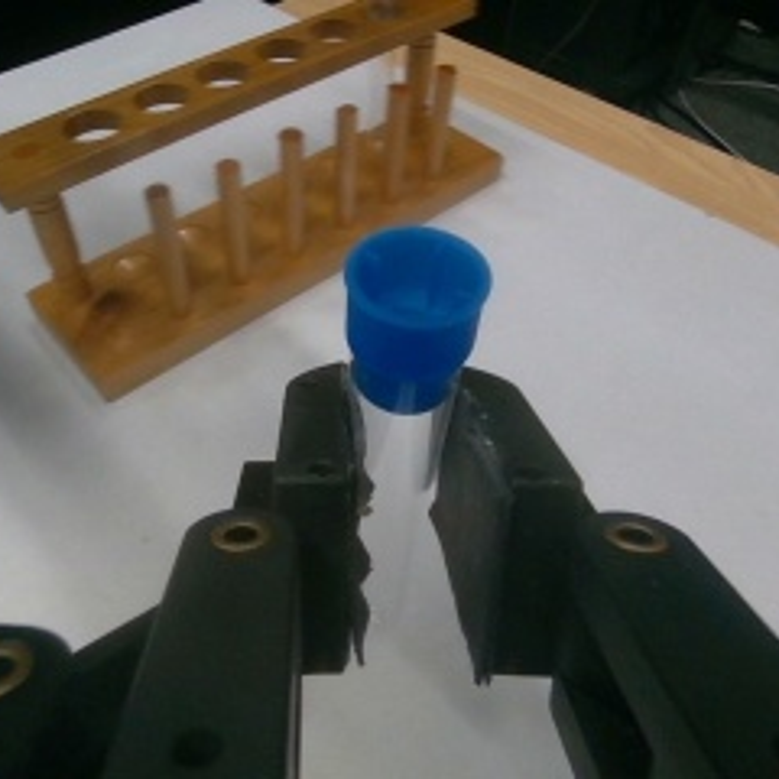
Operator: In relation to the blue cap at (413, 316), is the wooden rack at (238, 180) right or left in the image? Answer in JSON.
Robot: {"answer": "left"}
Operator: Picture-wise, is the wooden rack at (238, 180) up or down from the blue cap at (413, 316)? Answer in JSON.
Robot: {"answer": "up"}
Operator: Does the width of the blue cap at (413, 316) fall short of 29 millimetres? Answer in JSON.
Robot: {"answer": true}
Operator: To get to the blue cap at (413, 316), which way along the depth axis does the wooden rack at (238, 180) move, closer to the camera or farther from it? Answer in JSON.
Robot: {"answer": "closer"}
